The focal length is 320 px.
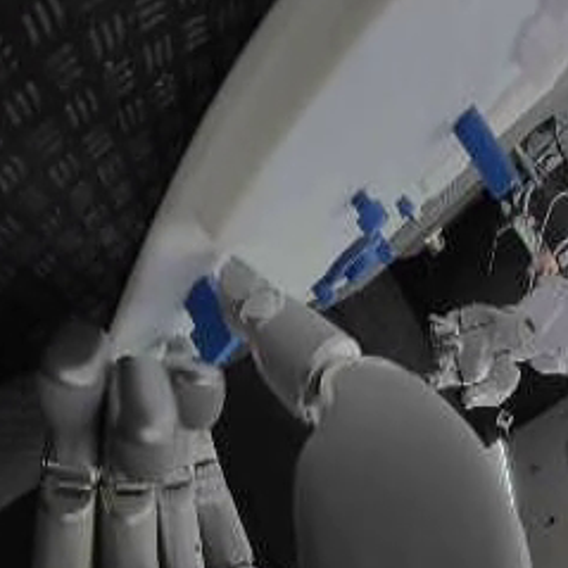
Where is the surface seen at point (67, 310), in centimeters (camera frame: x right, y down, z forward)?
(-6.6, 0.3, 8.6)

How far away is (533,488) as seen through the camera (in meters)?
2.092

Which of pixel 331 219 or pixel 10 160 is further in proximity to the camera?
pixel 331 219

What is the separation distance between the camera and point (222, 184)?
79 millimetres

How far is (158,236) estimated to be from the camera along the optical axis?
0.294 feet

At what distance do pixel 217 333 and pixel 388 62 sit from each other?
0.289ft

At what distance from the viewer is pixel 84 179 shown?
6.2 cm

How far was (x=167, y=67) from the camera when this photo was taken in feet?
0.197

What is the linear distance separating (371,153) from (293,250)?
5.6 cm

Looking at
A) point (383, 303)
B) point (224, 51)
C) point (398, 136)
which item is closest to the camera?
point (224, 51)

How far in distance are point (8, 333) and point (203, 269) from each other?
7.0cm

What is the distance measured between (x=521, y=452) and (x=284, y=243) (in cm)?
347.3

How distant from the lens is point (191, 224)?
9.5 cm

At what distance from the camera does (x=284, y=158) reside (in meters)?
0.077

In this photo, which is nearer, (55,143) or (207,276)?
(55,143)

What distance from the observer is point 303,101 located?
0.219ft

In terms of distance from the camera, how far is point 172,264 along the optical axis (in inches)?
4.10

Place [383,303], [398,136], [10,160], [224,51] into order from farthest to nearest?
[383,303] → [398,136] → [224,51] → [10,160]

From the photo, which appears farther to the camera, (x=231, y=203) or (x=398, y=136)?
(x=398, y=136)

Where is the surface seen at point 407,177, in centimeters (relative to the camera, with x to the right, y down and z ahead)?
(7.1, -5.2, 18.1)

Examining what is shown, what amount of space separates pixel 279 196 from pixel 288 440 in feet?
3.157

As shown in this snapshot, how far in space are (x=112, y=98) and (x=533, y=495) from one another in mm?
3286

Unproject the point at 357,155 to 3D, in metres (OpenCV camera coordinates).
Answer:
(0.024, -0.035, 0.105)
